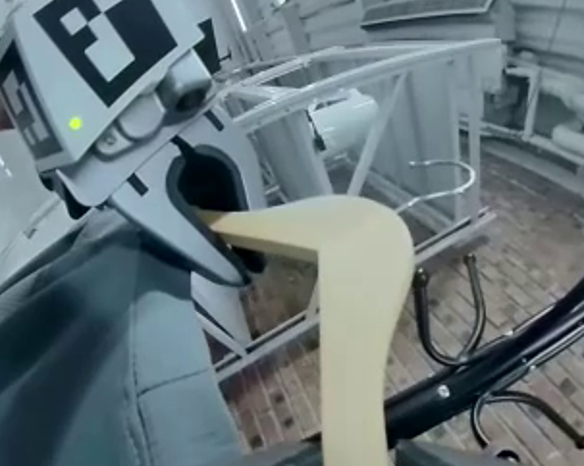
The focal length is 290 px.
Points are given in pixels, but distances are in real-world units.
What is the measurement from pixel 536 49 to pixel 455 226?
3.901 feet

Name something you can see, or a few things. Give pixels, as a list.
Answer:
- hanger (359, 418)

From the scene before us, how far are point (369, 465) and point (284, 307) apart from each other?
101.9cm

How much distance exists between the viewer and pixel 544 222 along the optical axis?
0.877 meters

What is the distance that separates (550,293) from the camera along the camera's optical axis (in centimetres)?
66.6

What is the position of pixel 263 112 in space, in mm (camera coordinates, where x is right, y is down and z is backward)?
(-59, -229, -566)

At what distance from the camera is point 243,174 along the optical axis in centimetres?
19.6

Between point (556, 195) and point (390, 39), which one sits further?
point (390, 39)

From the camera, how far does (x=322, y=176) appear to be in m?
0.699

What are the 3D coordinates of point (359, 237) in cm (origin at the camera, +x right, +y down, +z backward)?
(3.2, 0.2, -13.7)

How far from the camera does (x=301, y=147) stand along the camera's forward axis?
73.7 centimetres

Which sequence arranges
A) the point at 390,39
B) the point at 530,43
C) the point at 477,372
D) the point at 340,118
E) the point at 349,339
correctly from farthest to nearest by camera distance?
the point at 390,39, the point at 530,43, the point at 340,118, the point at 477,372, the point at 349,339

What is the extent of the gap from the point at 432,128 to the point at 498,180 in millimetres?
623

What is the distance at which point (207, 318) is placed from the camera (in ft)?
2.601

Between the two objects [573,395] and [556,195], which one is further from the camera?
[556,195]

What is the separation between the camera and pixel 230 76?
284.3 cm

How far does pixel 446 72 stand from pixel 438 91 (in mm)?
72

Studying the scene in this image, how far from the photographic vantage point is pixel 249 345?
2.836 ft
